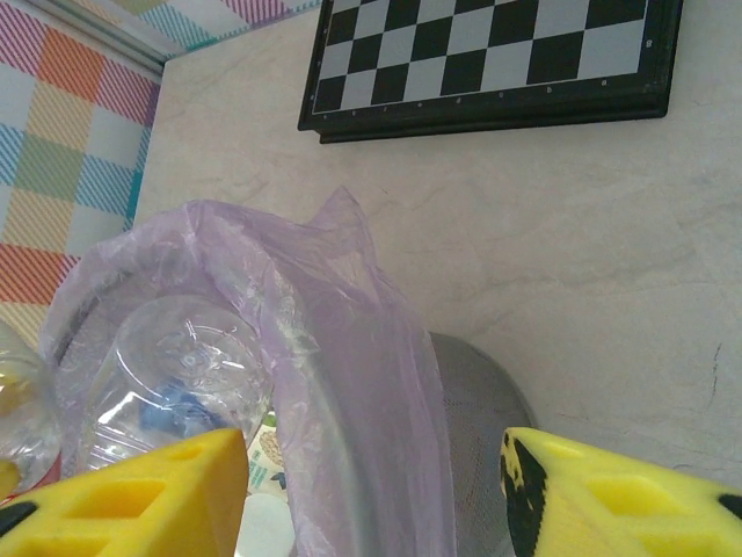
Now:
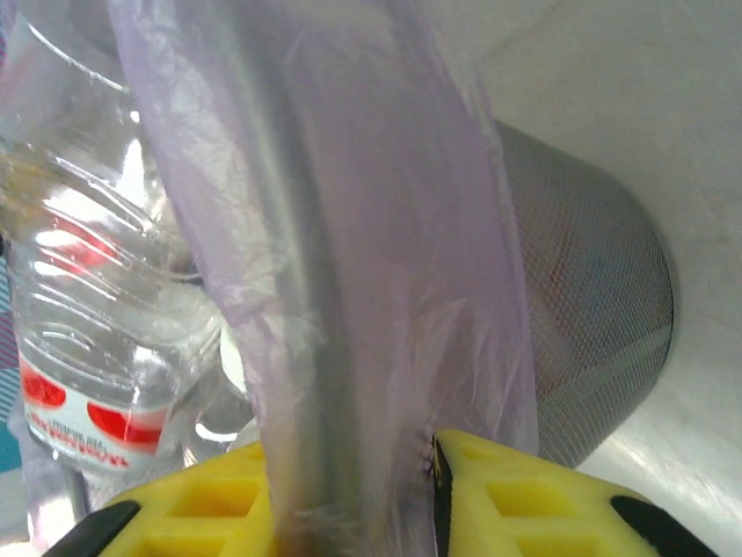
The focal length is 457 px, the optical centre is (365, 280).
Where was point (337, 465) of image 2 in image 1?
moved
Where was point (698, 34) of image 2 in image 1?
[430, 249]
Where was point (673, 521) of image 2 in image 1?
on the gripper
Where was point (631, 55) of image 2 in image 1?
[400, 257]
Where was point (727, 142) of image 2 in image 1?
[452, 309]
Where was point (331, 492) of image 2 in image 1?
moved
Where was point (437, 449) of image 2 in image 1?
on the gripper
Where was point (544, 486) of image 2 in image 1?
on the gripper
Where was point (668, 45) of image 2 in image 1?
[417, 254]
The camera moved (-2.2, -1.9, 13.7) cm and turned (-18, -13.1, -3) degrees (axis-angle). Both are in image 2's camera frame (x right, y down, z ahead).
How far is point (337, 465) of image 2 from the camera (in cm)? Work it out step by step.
Same point in image 1: it moved, so can't triangulate
Depth: about 6.6 cm
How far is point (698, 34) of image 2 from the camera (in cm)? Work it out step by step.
Same point in image 1: (430, 249)
Lens distortion: small
Corrected for the turn = (430, 249) rotated by (18, 13.1, 3) degrees = (559, 96)
Parallax in x = 559 - 698 = -139 px
Pixels from centre = 559 - 365 = 194 px
Depth = (focal length * move right - pixels from centre * move ahead) / parallax = (457 * (-2.2) - 194 * 13.7) / (-139) = (-1005.4 - 2657.8) / (-139) = -3663.2 / (-139) = 26.4 cm
